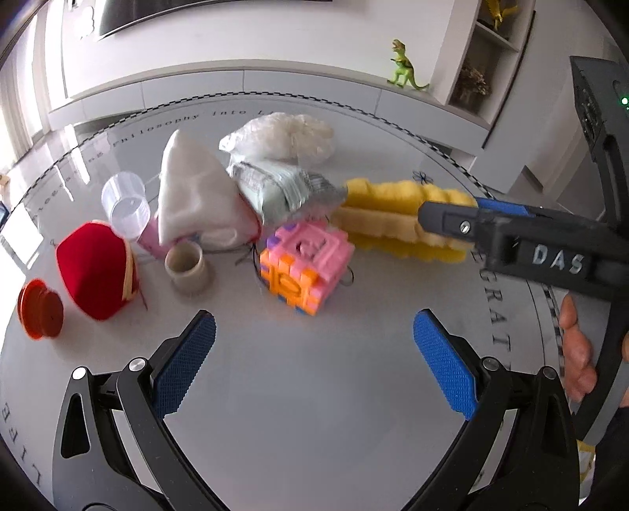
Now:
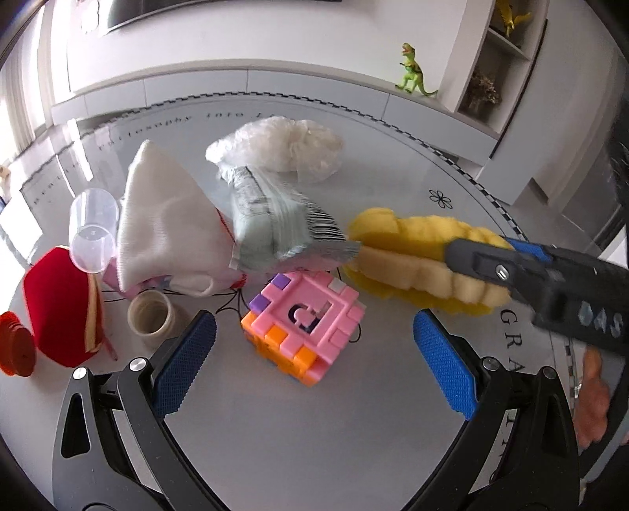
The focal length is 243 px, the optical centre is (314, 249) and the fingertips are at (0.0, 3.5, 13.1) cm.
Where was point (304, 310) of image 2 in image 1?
[307, 245]
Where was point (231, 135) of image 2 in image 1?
[241, 128]
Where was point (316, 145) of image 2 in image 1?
[312, 135]
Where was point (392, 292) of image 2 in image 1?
[371, 244]
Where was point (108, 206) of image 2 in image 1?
[138, 185]
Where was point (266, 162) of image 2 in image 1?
[271, 150]
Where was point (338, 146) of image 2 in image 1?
[331, 135]
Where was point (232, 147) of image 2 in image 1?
[243, 138]
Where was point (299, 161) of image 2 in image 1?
[299, 148]
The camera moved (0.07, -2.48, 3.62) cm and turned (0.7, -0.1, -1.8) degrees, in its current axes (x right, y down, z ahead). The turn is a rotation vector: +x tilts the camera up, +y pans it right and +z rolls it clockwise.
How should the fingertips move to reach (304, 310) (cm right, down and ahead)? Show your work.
Same point in image 1: (307, 245)
Lens distortion: small
With the camera's turn undone = (307, 245) rotated by (-0.7, 0.1, 1.8) degrees = (308, 248)
Disparity in y = 248 - 310 = -62 px
Pixels from centre = 248 - 249 = -1 px
Depth = (focal length * move down - pixels from centre * move ahead) / disparity = (243 * (-2.48) - (-1) * 3.62) / (-62) = (-602.64 - (-3.62)) / (-62) = -599.02 / (-62) = 9.7 cm
Right of the camera = (x - centre x) * depth / focal length = (304 - 314) * 9.7 / 243 = -0.4 cm
Down from the camera = (y - centre y) * depth / focal length = (310 - 249) * 9.7 / 243 = 2.4 cm
From the fingertips = (right, down, depth) - fingertips = (-0.4, 2.4, 9.7) - (0.0, 3.5, 13.1) = (-0.4, -1.1, -3.4) cm
If I closed now, would that point be between the fingertips? no
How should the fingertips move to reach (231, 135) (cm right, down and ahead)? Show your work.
Same point in image 1: (241, 128)
Lens distortion: large, but it has little effect on this depth
With the camera's turn undone = (241, 128) rotated by (-0.7, 0.1, 1.8) degrees = (246, 130)
Disparity in x = 246 - 231 = 15 px
Pixels from centre = 246 - 314 = -68 px
Depth = (focal length * move right - pixels from centre * move ahead) / disparity = (243 * 0.07 - (-68) * 3.62) / 15 = (17.01 - (-246.16)) / 15 = 263.17 / 15 = 17.5 cm
Right of the camera ~ -6.8 cm
Down from the camera ~ -9.3 cm
From the fingertips = (right, down, depth) - fingertips = (-6.8, -9.3, 17.5) - (0.0, 3.5, 13.1) = (-6.8, -12.8, 4.4) cm
If I closed now, would that point be between the fingertips? no
